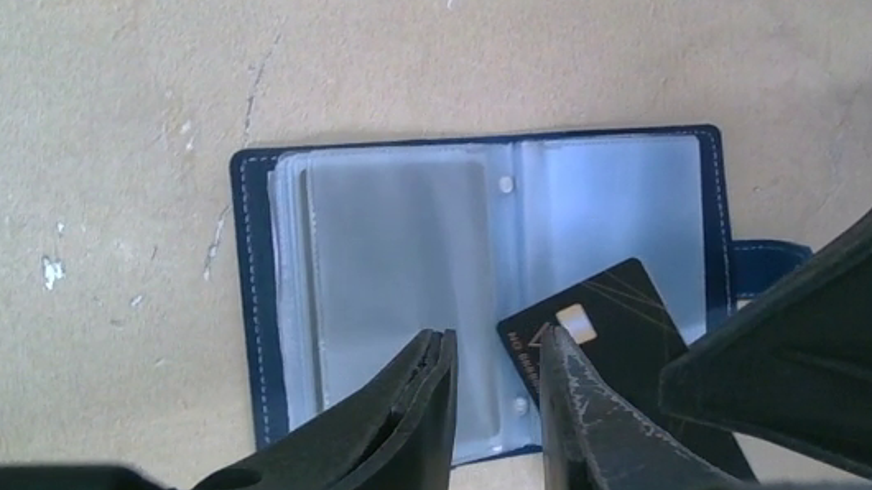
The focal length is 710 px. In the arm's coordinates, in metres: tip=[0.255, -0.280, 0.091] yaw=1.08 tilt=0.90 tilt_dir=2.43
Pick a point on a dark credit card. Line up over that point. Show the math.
Dark credit card: at (607, 309)
Spot straight below the gripper: (440, 314)
Gap right in the image ≈ 0.042 m
Gap up in the image ≈ 0.003 m
Image right, in the arm's axes = (cos(yaw), sin(yaw)) = (cos(1.08), sin(1.08)) = (0.471, 0.882)
Image up, in the arm's axes = (-sin(yaw), cos(yaw)) = (-0.882, 0.471)
Move = gap right · image right + gap up · image up = 0.042 · (0.471, 0.882) + 0.003 · (-0.882, 0.471) = (0.017, 0.038) m
New position = tip + move = (0.255, -0.280) + (0.017, 0.038) = (0.272, -0.242) m
Distance to move = √(0.017² + 0.038²) = 0.042 m
Lined up before the move (within 0.02 m)? 0.042 ≥ 0.02, so no
